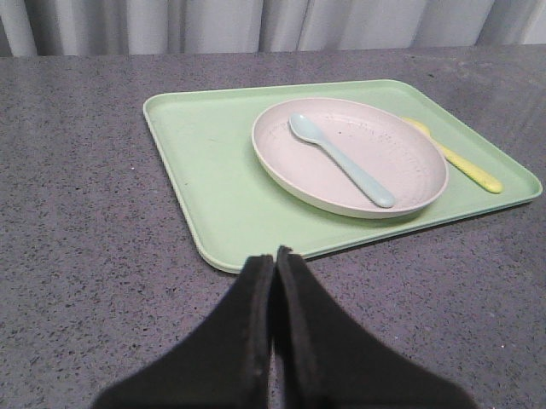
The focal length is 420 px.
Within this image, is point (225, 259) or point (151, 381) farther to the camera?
point (225, 259)

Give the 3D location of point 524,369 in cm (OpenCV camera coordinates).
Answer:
(17.1, 12.6, 28.8)

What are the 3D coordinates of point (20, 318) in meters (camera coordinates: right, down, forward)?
(-0.158, 0.083, 0.263)

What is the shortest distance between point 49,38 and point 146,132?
23.8 cm

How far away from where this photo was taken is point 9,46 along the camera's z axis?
1.733 ft

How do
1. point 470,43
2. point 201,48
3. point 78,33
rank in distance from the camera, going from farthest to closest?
point 470,43 → point 201,48 → point 78,33

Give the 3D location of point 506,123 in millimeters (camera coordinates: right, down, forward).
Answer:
(320, -85, 581)

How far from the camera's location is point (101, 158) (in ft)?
1.302

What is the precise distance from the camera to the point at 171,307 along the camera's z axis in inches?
11.18

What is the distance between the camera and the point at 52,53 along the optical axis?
0.563m

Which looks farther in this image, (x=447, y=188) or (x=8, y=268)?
(x=447, y=188)

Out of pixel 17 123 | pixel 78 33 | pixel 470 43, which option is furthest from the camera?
pixel 470 43

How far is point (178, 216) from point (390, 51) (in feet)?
1.818

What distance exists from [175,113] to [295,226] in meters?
0.209

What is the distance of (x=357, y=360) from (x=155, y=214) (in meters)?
0.304

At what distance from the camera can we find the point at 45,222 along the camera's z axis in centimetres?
32.5

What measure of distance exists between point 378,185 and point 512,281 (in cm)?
13.7

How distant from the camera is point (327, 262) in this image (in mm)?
337

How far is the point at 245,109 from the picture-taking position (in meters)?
0.504

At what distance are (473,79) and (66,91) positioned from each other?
606mm

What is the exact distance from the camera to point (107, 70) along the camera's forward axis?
0.535 m

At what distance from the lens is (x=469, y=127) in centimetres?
55.8

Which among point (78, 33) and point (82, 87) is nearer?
point (82, 87)
